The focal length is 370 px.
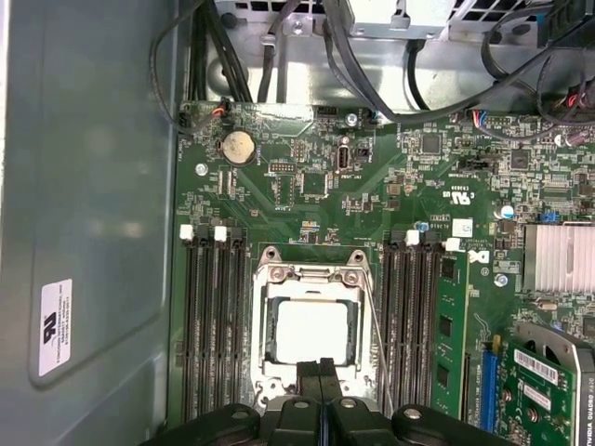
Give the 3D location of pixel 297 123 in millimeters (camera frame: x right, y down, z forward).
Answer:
(1, -66, 236)

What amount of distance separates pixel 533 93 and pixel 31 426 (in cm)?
29.9

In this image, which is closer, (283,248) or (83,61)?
(83,61)

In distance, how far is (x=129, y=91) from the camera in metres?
0.17

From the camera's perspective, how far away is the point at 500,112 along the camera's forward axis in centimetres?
23.9

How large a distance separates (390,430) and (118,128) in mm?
157

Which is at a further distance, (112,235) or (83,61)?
(112,235)

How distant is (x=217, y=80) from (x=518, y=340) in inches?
9.77

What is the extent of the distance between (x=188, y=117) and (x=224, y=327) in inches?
5.26

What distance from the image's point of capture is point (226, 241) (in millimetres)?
228

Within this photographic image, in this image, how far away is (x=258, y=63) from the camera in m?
0.25

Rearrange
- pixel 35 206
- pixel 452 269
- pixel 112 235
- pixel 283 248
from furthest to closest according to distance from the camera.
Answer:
1. pixel 283 248
2. pixel 452 269
3. pixel 112 235
4. pixel 35 206

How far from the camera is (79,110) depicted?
132 millimetres

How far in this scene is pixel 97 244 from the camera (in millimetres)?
150

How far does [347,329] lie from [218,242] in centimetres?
9.6

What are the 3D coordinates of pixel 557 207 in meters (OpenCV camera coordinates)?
(0.170, -0.012, 0.237)

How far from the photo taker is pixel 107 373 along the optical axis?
163mm

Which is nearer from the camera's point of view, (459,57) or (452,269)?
(452,269)

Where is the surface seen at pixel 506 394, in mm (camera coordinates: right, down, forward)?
(123, 98, 213)

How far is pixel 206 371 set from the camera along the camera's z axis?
233 millimetres

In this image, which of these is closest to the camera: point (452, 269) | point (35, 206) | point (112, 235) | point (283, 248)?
point (35, 206)

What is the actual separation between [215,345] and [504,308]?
0.611 feet

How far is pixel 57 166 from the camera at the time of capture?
0.397ft
